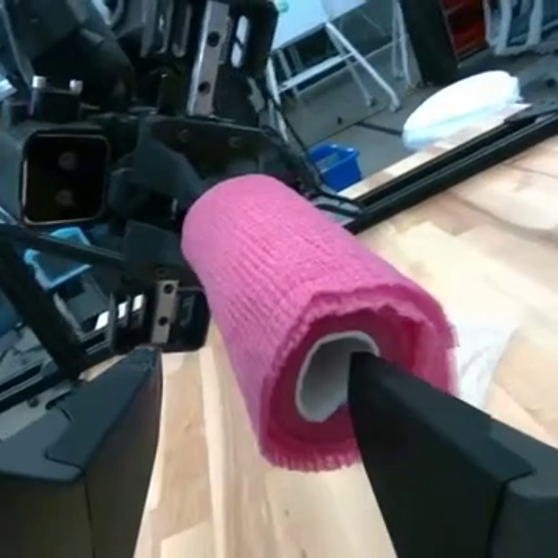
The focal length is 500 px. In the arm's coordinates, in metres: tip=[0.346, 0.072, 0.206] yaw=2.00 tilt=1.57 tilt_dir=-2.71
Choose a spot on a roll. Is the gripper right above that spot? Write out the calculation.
Roll: pixel (313, 304)
Where the gripper would land: (260, 366)
Gap right in the picture ≈ 0.016 m
Gap up in the picture ≈ -0.010 m (measured parallel to the ground, though from here the point appears above the landing spot)
Picture right, in the arm's axes = (cos(yaw), sin(yaw)) = (cos(2.00), sin(2.00)) = (-0.416, 0.909)
Picture up, in the arm's axes = (-sin(yaw), cos(yaw)) = (-0.909, -0.416)
Move = gap right · picture right + gap up · picture up = 0.016 · (-0.416, 0.909) + (-0.010) · (-0.909, -0.416) = (0.002, 0.019) m
Target = tip + move = (0.346, 0.072) + (0.002, 0.019) = (0.348, 0.091) m
Length of the move = √(0.002² + 0.019²) = 0.019 m
Lined up (within 0.02 m)? 0.019 < 0.02, so yes
